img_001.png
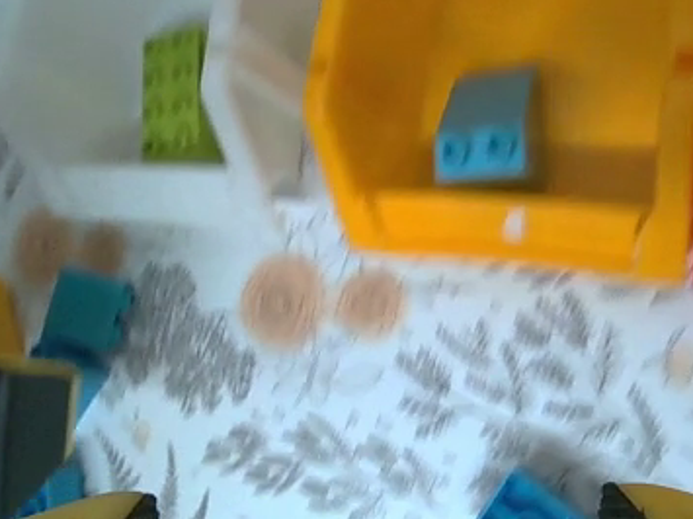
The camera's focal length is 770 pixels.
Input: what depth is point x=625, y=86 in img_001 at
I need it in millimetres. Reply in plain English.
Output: Relative to the camera, point x=625, y=86 in img_001 sits at a depth of 279mm.
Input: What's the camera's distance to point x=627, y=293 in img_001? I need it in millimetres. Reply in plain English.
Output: The camera is separated from point x=627, y=293 in img_001 by 272mm.
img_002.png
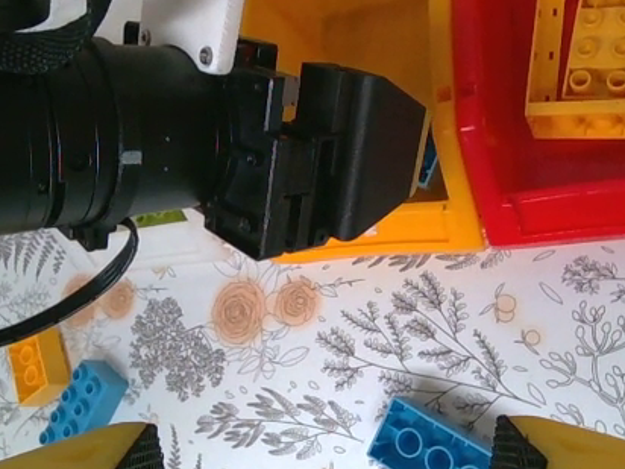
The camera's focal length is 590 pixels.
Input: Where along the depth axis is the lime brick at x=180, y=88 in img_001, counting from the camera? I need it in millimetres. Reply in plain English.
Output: The distance between the lens and the lime brick at x=180, y=88 in img_001 is 344mm.
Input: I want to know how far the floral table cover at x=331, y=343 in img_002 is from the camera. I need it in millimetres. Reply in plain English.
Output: Relative to the camera, the floral table cover at x=331, y=343 in img_002 sits at a depth of 333mm.
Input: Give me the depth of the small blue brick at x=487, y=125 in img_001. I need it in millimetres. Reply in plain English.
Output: The depth of the small blue brick at x=487, y=125 in img_001 is 262mm.
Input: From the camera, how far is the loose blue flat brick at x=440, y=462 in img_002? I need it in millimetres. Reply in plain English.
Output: The camera's distance to the loose blue flat brick at x=440, y=462 in img_002 comes out to 271mm.
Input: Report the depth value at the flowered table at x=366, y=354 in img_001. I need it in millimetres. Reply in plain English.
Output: The flowered table at x=366, y=354 in img_001 lies at roughly 312mm from the camera.
